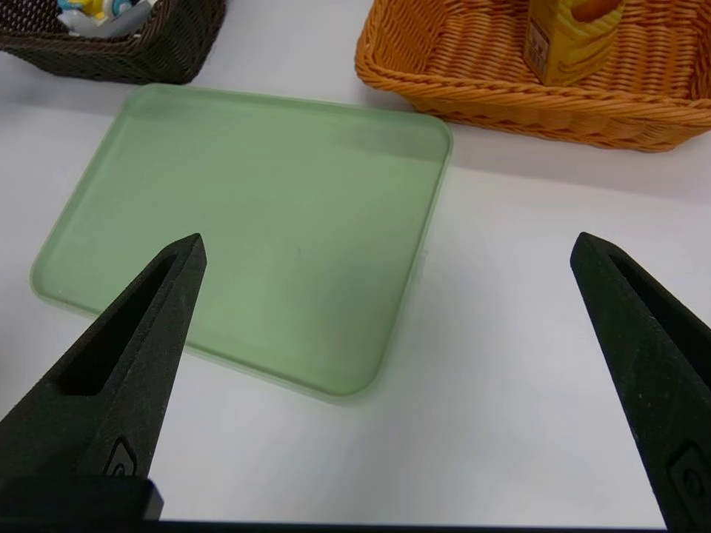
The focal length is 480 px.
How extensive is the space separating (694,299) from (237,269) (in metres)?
0.363

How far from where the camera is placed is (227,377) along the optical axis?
0.401m

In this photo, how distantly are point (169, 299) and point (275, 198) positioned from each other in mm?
372

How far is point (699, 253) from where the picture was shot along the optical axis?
0.358 m

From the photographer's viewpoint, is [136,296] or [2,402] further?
[2,402]

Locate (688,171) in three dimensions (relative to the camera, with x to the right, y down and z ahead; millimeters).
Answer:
(264, -76, 384)

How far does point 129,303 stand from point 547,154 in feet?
1.315

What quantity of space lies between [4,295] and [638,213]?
0.605 m

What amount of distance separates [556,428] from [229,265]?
0.300 m

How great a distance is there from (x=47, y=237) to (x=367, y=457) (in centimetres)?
41.4

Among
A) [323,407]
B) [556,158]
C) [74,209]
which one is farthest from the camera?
[74,209]

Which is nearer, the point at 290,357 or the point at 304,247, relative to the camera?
the point at 290,357

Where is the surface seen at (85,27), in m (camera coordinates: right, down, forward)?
(-0.326, -0.289, 0.570)

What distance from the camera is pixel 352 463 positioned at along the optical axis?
353 mm

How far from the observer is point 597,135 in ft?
1.286

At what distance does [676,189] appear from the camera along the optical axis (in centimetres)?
38.1

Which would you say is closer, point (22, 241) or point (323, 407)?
point (323, 407)

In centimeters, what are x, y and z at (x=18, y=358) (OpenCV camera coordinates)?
(-32.7, 9.0, 45.5)

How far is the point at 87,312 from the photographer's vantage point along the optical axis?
1.488ft

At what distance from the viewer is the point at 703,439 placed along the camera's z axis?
7.2cm

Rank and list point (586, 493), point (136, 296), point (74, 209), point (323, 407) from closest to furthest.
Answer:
point (136, 296), point (586, 493), point (323, 407), point (74, 209)

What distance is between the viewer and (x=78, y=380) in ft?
0.256

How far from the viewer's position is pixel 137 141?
0.531 m
